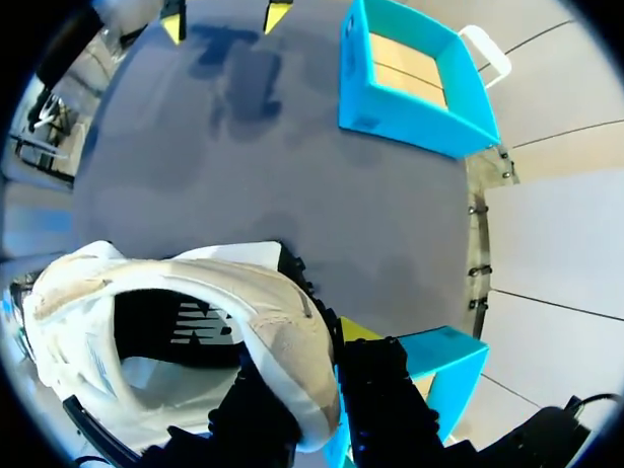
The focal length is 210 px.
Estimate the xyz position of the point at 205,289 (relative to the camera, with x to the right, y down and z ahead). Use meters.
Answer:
(-0.043, 0.022, 0.076)

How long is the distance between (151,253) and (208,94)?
316 mm

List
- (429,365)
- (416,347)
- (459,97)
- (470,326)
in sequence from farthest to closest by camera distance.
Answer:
(470,326), (459,97), (416,347), (429,365)

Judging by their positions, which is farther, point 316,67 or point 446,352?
point 316,67

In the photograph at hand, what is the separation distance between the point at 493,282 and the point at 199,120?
1.973m

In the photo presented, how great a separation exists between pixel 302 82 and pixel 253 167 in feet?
0.675

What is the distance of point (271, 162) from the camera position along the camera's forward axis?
1.114 feet

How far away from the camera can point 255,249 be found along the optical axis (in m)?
0.126

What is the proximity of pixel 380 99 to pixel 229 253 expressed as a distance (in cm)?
28.2

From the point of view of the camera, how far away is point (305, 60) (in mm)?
347

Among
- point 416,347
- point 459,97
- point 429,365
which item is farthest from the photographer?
point 459,97

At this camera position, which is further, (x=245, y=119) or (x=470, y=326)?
(x=470, y=326)

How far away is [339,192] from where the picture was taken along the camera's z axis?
35.9cm

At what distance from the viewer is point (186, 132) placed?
31.2cm

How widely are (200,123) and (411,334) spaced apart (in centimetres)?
59.8

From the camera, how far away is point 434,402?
0.362 meters

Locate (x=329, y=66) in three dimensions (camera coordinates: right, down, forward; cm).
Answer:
(3.0, -36.3, 35.6)

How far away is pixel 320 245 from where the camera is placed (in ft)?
1.159

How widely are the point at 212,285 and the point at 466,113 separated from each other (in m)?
0.557

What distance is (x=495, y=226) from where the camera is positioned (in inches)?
46.13

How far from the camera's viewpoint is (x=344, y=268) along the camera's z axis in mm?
360

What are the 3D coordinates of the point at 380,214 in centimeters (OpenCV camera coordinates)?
(12.4, -3.6, 37.2)

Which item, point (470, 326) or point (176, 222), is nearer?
point (176, 222)
